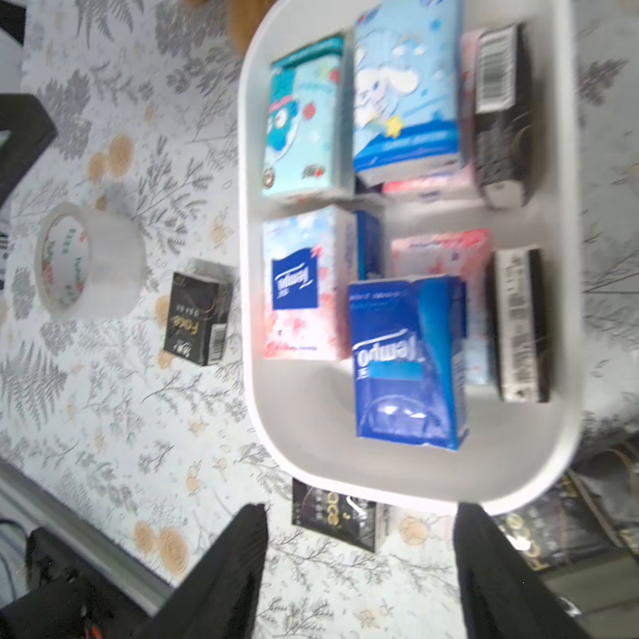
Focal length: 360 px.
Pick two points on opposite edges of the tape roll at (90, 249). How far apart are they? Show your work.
Actual span ~ 10.5 cm
Opposite edges: (34, 261), (145, 261)
Span in the image = 145 - 34 = 111 px
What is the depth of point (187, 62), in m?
0.31
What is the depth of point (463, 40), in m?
0.16
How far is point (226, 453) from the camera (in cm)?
29.6
